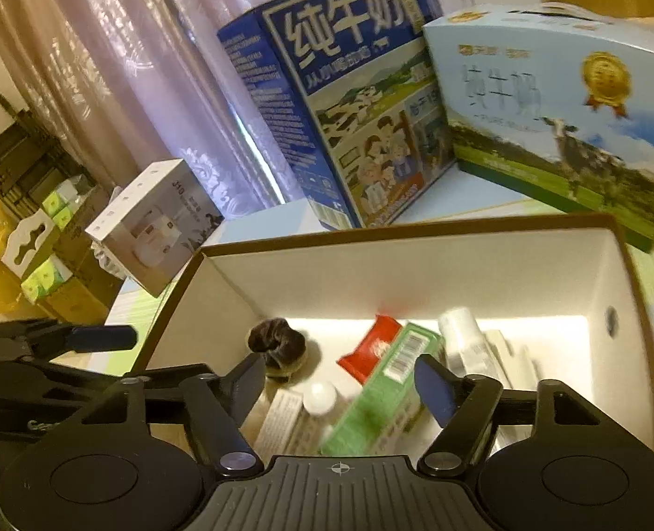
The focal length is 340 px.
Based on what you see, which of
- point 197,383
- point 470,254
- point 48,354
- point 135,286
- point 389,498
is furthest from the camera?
point 135,286

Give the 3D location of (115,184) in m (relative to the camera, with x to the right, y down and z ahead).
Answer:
(-1.101, -0.426, 1.548)

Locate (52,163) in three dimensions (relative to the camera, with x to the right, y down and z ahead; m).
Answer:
(-1.484, -0.562, 1.391)

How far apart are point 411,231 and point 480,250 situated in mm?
49

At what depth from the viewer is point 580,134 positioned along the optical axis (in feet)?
0.786

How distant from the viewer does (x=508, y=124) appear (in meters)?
0.311

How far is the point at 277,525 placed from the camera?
1.61 inches

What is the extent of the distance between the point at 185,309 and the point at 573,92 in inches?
15.62

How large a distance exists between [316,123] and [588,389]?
0.323m

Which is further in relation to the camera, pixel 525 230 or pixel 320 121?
pixel 320 121

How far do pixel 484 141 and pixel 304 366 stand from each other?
1.043 feet

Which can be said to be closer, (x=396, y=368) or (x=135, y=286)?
(x=396, y=368)

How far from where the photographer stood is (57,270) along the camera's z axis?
865 mm

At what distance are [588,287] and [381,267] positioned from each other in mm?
166

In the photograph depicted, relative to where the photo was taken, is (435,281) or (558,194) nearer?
(435,281)

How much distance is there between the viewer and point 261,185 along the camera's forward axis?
4.843ft

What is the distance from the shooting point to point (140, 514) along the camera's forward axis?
0.038m

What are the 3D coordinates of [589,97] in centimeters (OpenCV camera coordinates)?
(21.9, -14.5, 20.6)

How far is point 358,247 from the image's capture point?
25.3 centimetres

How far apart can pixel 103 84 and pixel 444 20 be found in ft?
4.939

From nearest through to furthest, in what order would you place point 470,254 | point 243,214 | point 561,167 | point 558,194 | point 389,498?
point 389,498
point 470,254
point 561,167
point 558,194
point 243,214

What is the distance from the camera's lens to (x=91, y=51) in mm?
1019

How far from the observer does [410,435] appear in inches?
9.26
